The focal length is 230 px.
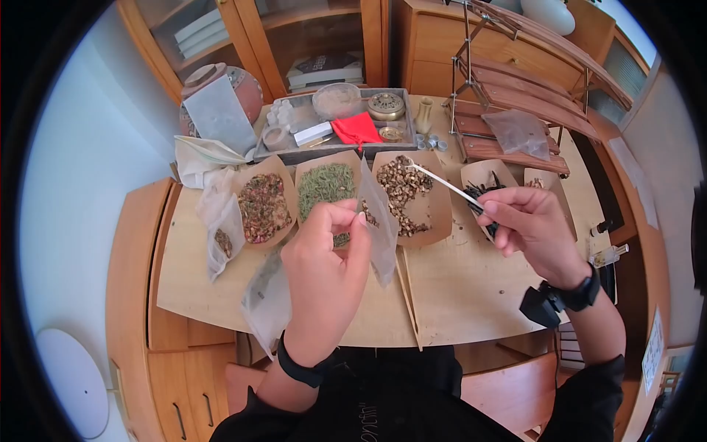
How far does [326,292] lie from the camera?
0.163 metres

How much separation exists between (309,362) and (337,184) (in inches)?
11.24

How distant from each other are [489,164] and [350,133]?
0.263 meters

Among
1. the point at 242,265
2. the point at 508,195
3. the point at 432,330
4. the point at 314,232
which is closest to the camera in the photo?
the point at 314,232

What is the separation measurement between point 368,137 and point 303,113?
192 millimetres

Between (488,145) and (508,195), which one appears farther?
(488,145)

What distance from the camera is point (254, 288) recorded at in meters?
0.306

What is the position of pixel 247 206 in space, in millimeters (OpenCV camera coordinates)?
(-206, -56, 362)

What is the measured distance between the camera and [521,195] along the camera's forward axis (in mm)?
185

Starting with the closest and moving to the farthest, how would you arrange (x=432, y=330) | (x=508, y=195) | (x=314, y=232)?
(x=314, y=232), (x=508, y=195), (x=432, y=330)

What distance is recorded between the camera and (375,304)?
12.57 inches

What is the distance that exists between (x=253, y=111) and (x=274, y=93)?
0.302m

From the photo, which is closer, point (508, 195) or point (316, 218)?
point (316, 218)

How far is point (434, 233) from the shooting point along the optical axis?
0.335 meters

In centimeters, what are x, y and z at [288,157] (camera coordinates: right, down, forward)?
(-14.2, -15.1, 39.0)

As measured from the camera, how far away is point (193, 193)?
403mm

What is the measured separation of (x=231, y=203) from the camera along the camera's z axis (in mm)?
320

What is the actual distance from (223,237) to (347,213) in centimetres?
28.0

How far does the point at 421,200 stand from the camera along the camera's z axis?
367 millimetres

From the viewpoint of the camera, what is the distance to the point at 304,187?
1.186 feet

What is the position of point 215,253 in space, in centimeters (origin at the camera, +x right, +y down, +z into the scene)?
(-22.8, 2.3, 29.4)

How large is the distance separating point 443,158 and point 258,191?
1.169 feet
